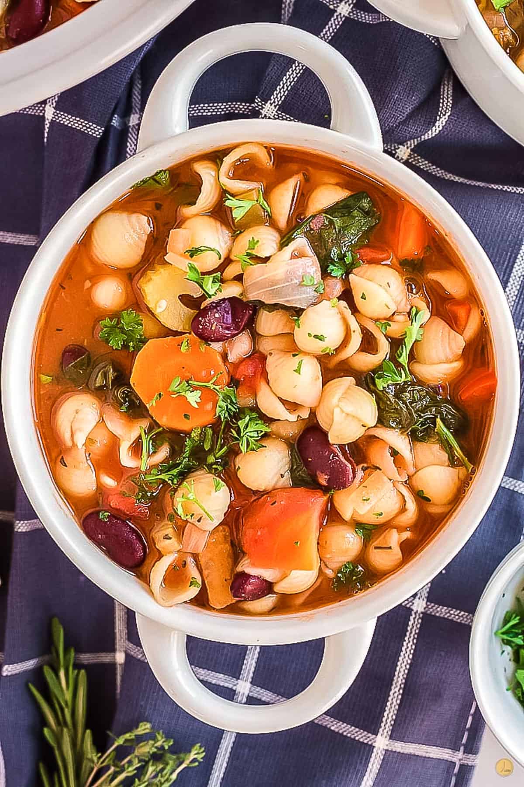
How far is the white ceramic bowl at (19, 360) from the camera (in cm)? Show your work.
Opposite edges: (142, 115), (463, 548)
True size ≈ 13.4 cm
Size in the image = √((463 − 142)² + (548 − 115)²) = 539 px
Focal length ≈ 2070 px
Distance = focal length × true size / size in the image = 2070 × 13.4 / 539 = 51.5 cm
